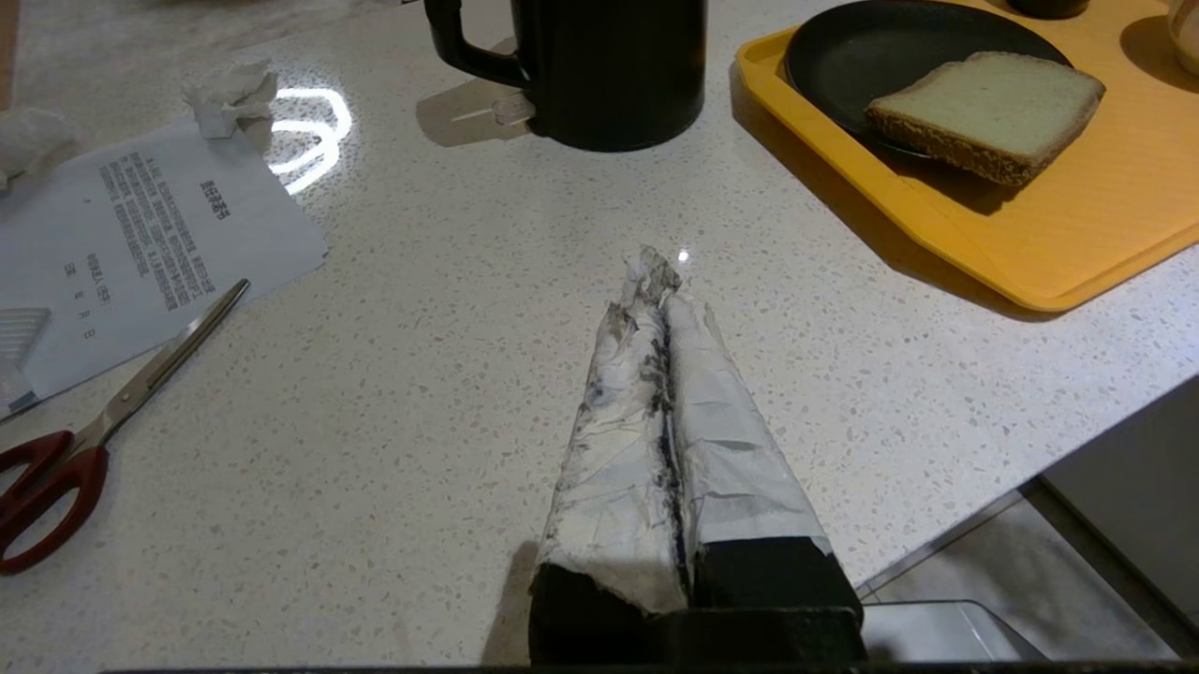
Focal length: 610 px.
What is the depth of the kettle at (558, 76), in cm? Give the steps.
True span: about 16.1 cm
Opposite edges: (474, 76), (704, 76)
Span in the image = 704 - 474 = 230 px
Depth = focal length * true span / span in the image = 610 * 16.1 / 230 = 42.7 cm
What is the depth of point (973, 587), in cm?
102.8
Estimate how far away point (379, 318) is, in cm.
37.3
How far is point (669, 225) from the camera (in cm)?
40.0
